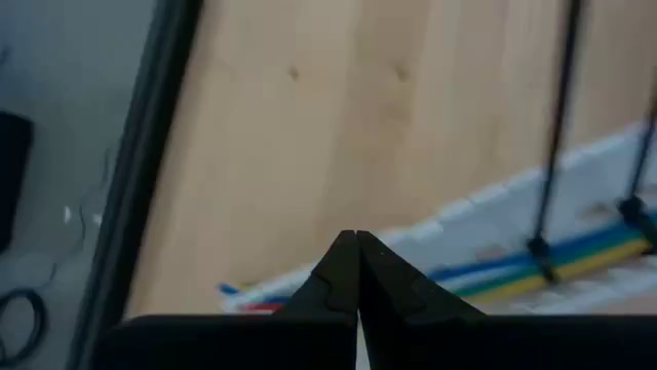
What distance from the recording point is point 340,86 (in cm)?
20.3

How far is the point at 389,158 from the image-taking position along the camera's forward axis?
0.186 metres

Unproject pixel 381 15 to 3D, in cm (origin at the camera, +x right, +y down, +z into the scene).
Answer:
(3.1, -10.5, 20.2)

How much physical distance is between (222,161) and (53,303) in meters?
1.688

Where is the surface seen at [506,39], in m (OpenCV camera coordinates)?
(0.094, -0.080, 0.177)

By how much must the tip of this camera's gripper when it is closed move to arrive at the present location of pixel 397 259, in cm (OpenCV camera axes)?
(0.7, -0.1, -2.7)

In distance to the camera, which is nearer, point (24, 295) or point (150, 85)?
point (150, 85)

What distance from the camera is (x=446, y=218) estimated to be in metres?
0.173

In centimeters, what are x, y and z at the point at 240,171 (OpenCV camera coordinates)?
(-5.8, -1.1, 21.5)

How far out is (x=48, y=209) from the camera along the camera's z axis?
145.4 centimetres

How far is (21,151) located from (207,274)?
1938 millimetres

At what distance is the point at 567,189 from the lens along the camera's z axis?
15.8 cm

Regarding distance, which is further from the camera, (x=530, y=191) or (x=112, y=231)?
(x=112, y=231)

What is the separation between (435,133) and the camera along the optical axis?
18.1 cm

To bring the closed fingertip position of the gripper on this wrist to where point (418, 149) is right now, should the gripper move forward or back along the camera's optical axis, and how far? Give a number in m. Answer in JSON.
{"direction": "forward", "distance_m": 0.073}

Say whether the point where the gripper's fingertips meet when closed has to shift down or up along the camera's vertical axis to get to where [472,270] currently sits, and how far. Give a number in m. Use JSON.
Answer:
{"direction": "down", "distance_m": 0.022}

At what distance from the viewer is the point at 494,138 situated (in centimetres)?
17.1

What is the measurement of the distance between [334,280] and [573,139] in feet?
0.503

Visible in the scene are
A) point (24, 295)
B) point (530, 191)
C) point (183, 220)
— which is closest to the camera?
point (530, 191)

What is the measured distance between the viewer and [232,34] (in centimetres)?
23.5

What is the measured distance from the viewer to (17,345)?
4.622ft

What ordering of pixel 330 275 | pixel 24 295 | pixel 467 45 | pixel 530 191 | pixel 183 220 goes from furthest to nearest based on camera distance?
1. pixel 24 295
2. pixel 183 220
3. pixel 467 45
4. pixel 530 191
5. pixel 330 275

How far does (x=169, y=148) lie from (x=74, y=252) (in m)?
1.518

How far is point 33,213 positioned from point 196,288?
1782 mm

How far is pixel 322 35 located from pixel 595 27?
0.481 feet

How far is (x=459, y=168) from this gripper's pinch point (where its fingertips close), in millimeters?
92

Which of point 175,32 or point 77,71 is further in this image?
point 77,71
